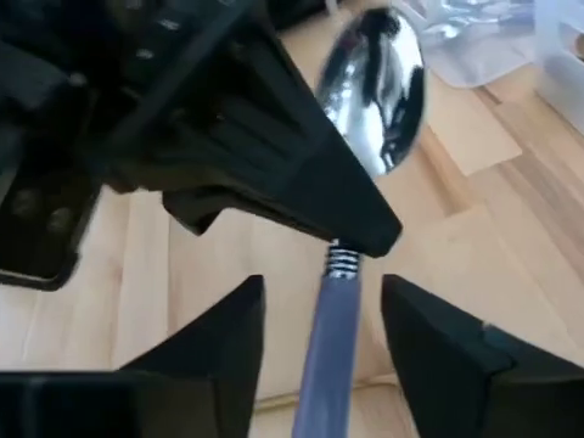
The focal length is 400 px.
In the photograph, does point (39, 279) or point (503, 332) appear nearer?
point (503, 332)

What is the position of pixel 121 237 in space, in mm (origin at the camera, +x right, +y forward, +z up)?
(-158, 365, -17)

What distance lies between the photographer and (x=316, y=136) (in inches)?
4.53

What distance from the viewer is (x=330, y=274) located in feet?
0.390

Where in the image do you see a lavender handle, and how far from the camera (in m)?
(330, 329), 0.110 m

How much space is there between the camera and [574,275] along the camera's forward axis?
0.210 meters

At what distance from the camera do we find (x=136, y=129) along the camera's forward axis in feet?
0.323

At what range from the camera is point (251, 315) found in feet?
0.263

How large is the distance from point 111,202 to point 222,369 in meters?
0.387

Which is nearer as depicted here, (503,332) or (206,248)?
(503,332)

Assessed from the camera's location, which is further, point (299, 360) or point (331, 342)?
point (299, 360)

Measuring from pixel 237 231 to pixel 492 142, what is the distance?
0.199m

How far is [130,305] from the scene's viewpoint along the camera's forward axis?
31.3cm

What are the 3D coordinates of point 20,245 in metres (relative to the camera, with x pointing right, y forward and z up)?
(-0.081, 0.116, -0.008)

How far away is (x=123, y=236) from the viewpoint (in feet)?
1.195

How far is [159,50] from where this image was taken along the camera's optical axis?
0.099 meters

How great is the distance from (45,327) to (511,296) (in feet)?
1.164

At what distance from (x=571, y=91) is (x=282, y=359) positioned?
24.7 cm
